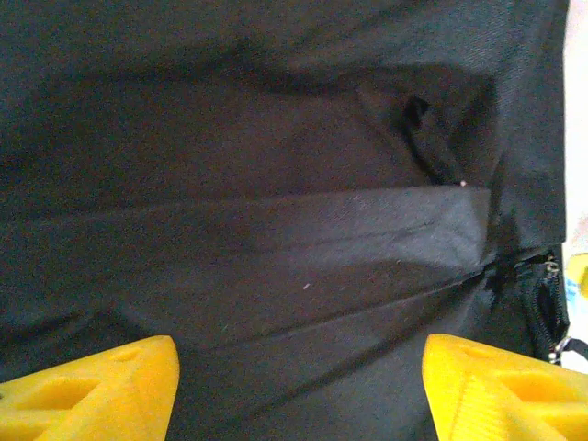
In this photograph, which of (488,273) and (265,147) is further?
(488,273)

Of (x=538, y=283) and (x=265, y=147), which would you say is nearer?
(x=265, y=147)

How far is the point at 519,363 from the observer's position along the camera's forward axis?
73 millimetres

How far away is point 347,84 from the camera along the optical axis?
0.15 metres

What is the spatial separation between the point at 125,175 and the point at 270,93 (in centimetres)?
6.1

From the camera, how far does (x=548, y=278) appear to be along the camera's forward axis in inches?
8.66

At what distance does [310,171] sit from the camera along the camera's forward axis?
0.15 m

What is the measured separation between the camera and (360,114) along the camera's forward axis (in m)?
0.16

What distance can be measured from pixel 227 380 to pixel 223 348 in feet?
0.05

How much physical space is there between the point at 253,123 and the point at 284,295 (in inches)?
2.81

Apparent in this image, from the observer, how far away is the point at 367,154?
0.534 ft

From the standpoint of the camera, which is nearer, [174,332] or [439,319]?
[174,332]

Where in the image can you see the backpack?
[294, 231]

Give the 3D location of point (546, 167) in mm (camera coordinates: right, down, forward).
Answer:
(142, -29, 201)

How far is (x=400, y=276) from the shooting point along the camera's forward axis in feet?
0.59

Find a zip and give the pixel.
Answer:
(550, 304)

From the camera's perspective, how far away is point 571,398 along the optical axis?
6.3 centimetres

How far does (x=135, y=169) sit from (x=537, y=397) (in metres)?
0.12

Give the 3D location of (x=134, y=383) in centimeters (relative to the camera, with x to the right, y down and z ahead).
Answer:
(-3.2, 3.3, 7.2)
